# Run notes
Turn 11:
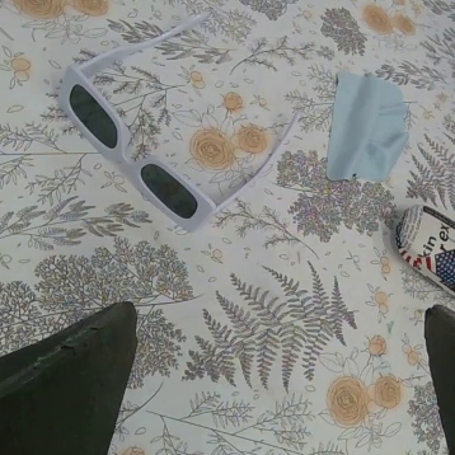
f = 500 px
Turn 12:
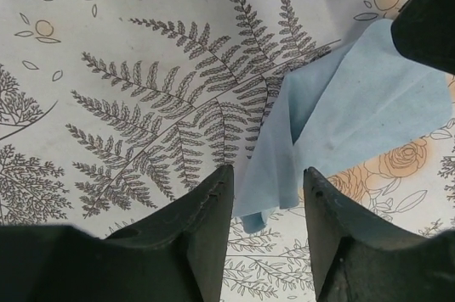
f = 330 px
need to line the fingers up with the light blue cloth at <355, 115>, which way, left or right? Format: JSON {"estimate": "right"}
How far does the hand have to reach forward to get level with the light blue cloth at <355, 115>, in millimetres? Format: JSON {"estimate_mm": 31}
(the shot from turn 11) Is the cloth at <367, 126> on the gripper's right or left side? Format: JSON {"estimate": "right"}
